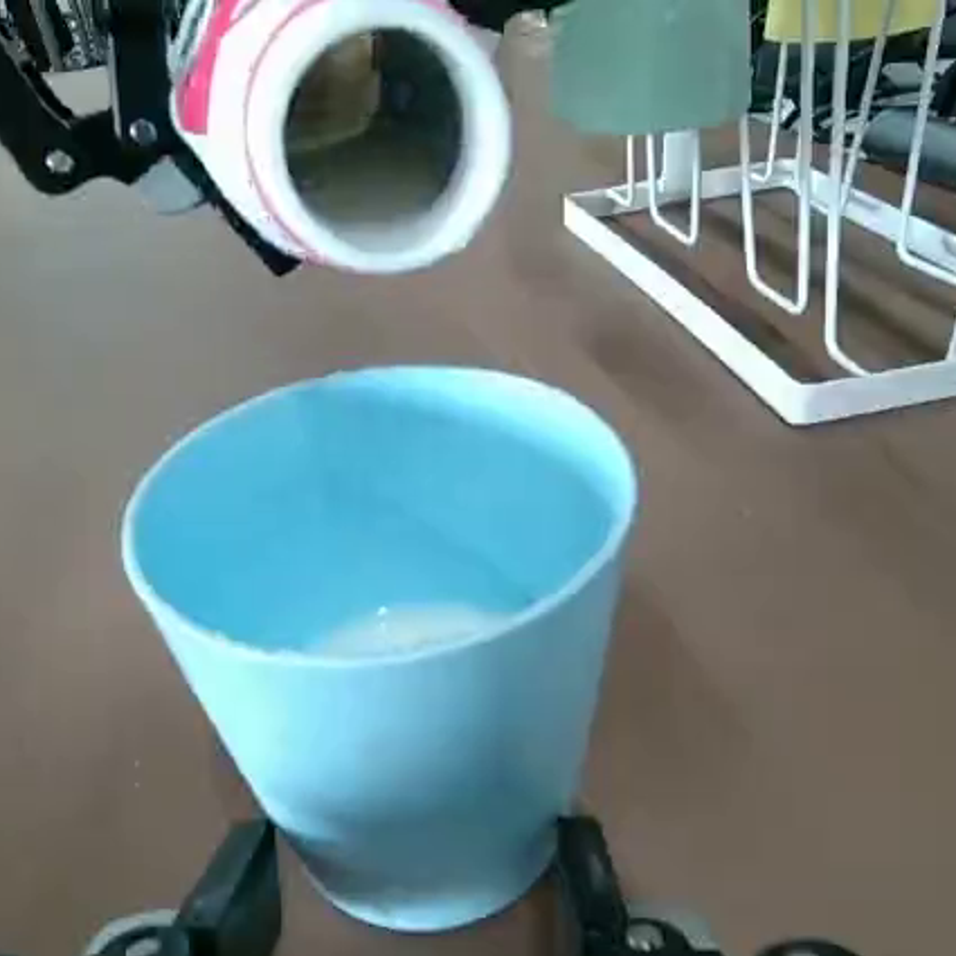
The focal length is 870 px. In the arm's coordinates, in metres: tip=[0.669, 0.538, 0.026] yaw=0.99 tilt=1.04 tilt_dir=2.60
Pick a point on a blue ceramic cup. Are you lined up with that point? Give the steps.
Blue ceramic cup: at (383, 610)
Spot straight below the gripper: (433, 903)
Error right in the image ≈ -0.008 m
Error up in the image ≈ 0.039 m
Image right, in the arm's axes = (cos(yaw), sin(yaw)) = (cos(0.99), sin(0.99)) = (0.549, 0.836)
Image up, in the arm's axes = (-sin(yaw), cos(yaw)) = (-0.836, 0.549)
Move = error right * image right + error up * image up = -0.008 * (0.549, 0.836) + 0.039 * (-0.836, 0.549) = (-0.037, 0.015) m
New position = tip + move = (0.669, 0.538) + (-0.037, 0.015) = (0.632, 0.553) m
Length of the move = sqrt((-0.037)^2 + 0.015^2) = 0.040 m
Lined up (within 0.02 m)? 0.040 >= 0.02, so no
